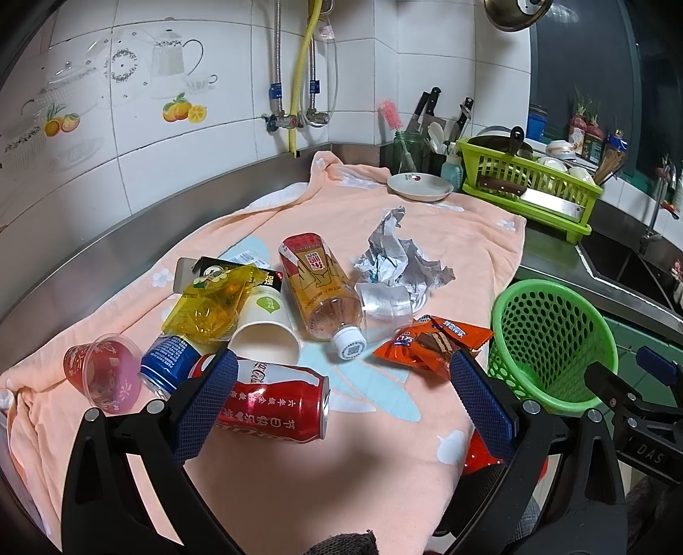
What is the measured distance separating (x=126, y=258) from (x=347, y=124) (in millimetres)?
709

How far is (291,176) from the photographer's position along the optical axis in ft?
2.161

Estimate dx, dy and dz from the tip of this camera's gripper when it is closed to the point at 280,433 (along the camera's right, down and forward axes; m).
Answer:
(-0.046, 0.080, 0.034)

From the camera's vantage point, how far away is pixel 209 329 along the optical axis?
0.196 m

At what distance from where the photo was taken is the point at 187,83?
0.320m

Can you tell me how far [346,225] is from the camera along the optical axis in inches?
20.39

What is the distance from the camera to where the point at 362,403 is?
0.746ft

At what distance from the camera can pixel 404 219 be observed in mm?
537

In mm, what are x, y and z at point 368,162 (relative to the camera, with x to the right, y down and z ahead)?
(77, -351, 758)

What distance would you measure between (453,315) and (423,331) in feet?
0.304

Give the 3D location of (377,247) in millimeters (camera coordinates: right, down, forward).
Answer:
(43, -38, 334)

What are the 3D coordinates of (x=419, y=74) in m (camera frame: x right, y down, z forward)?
(0.267, -0.714, 0.699)

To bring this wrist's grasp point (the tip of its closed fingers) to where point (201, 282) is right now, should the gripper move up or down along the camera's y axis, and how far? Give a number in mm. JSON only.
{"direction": "up", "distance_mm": 30}

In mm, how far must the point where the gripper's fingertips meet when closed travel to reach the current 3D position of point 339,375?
139

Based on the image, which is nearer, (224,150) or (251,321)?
(251,321)

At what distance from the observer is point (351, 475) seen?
0.556 ft

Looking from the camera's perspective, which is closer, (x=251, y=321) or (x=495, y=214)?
(x=251, y=321)

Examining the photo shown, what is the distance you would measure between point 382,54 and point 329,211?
0.552 meters

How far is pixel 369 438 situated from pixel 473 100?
0.968 m

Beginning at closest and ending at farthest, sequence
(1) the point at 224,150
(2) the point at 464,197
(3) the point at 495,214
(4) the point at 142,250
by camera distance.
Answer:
1. (4) the point at 142,250
2. (1) the point at 224,150
3. (3) the point at 495,214
4. (2) the point at 464,197

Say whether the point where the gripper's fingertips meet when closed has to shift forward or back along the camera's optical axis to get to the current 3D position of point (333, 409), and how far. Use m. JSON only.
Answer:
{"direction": "forward", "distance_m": 0.092}

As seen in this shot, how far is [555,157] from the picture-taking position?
0.510 m

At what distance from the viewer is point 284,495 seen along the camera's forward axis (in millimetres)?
152

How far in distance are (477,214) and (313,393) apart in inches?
22.14

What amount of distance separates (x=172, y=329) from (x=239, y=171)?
41.8 centimetres

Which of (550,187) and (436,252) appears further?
(550,187)

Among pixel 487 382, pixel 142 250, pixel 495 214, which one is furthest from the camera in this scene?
pixel 495 214
